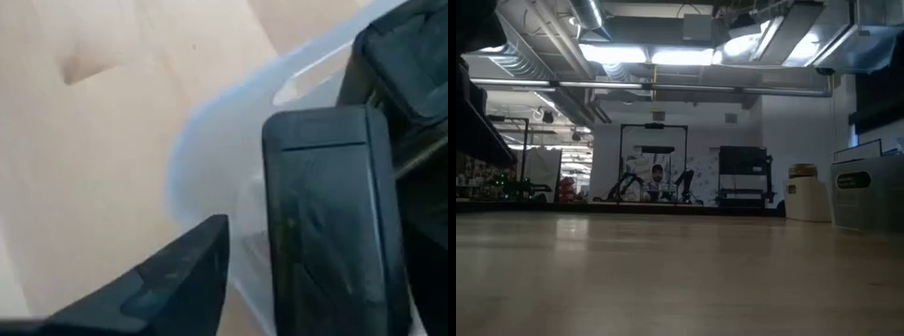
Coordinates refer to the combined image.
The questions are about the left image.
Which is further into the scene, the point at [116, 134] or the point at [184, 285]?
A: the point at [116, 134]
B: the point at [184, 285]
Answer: A: the point at [116, 134]
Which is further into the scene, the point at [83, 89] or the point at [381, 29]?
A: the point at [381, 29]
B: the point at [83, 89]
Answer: B: the point at [83, 89]
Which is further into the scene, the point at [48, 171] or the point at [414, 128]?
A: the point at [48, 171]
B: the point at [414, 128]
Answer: A: the point at [48, 171]
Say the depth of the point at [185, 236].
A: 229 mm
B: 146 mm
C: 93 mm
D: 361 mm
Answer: C: 93 mm
